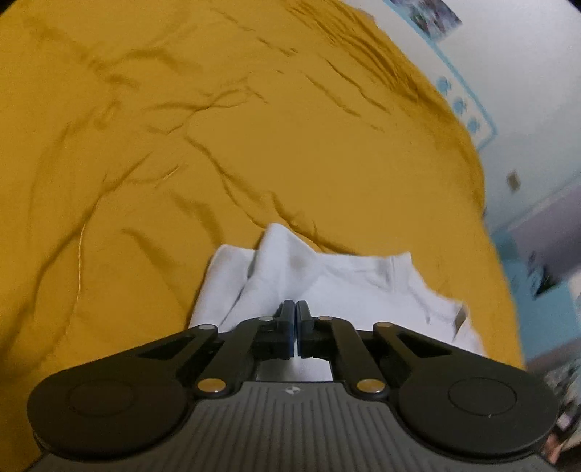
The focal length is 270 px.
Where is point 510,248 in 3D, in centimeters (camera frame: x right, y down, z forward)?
(168.6, -0.4, 160.4)

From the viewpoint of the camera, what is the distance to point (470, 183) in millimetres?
1224

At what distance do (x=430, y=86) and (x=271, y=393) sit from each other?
1708mm

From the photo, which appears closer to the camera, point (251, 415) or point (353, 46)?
point (251, 415)

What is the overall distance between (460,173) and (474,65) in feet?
3.061

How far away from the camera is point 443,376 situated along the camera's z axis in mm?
61

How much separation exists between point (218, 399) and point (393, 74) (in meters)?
1.518

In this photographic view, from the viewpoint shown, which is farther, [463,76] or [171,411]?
[463,76]

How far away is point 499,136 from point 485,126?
0.132m

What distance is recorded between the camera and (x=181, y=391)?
0.058m

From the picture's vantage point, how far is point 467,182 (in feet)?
3.929

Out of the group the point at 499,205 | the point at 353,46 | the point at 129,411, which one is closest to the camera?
the point at 129,411

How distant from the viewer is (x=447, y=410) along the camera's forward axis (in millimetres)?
50

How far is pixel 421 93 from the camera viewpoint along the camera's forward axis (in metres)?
1.196

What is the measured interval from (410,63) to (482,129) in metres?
0.760

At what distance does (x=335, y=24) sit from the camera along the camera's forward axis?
1015 mm

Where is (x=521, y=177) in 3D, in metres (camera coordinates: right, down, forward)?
(1.752, -0.543, 1.471)

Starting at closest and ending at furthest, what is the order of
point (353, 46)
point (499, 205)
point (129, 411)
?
point (129, 411) < point (353, 46) < point (499, 205)

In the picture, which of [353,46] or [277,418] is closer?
[277,418]

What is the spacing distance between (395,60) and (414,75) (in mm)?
137

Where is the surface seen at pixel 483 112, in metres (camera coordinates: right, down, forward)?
(1.338, -0.946, 1.378)

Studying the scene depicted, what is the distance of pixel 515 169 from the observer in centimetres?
147.0

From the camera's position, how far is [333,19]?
3.319 feet
